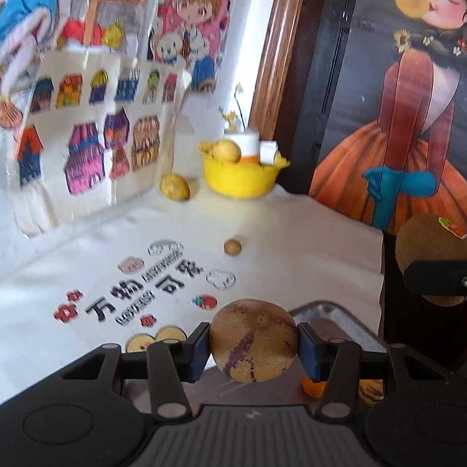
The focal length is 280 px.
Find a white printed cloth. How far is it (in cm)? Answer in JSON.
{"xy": [289, 241], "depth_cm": 52.6}
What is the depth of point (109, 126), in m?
0.370
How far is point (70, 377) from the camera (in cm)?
7.1
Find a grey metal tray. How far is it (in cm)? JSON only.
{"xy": [330, 324], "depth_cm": 35.3}
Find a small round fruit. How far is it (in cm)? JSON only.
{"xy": [232, 247], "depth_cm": 44.7}
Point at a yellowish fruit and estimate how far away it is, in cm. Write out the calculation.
Position in the image: (175, 187)
Opposite edges: (174, 173), (174, 200)
Span in the image = 200 - 173 = 27 px
True span ≈ 5.8 cm
Depth = focal length · true span / span in the image = 280 · 5.8 / 27 = 60.1 cm
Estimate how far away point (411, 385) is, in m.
0.064
